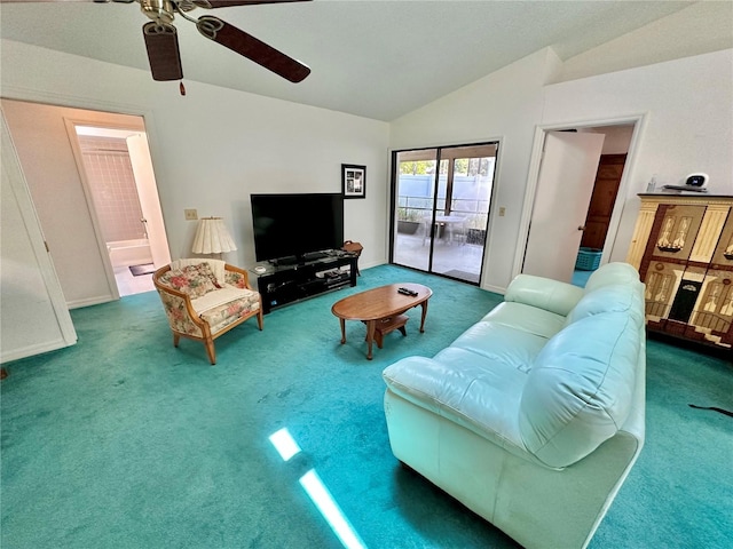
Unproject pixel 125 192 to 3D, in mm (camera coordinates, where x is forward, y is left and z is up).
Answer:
(5652, 4755, 1615)

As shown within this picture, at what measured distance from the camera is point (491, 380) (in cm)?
141

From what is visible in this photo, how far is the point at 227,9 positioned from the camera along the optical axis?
203 centimetres

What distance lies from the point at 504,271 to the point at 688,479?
265 cm

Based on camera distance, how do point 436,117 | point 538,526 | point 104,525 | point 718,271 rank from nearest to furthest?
1. point 538,526
2. point 104,525
3. point 718,271
4. point 436,117

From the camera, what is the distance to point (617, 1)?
2.35 m

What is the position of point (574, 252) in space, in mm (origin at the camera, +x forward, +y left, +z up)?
(3783, -2744, 295)

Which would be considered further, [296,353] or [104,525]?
[296,353]

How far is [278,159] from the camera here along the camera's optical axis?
3.65m

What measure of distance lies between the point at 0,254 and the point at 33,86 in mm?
1331

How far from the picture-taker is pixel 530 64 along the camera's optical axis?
3162 mm

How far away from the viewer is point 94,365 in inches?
92.7

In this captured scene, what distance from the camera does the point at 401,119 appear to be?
14.9 ft

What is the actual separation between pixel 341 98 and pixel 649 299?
400cm

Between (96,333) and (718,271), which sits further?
(96,333)

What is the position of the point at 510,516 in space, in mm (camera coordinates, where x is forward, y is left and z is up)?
(1087, -545, -919)

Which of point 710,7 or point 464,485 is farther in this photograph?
point 710,7

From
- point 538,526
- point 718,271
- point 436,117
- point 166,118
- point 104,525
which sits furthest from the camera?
point 436,117

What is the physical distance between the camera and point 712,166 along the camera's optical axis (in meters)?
2.46

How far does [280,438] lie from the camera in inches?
66.7

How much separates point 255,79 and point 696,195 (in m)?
4.13

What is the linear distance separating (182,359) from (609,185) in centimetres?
672

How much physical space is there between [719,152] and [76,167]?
20.7 ft
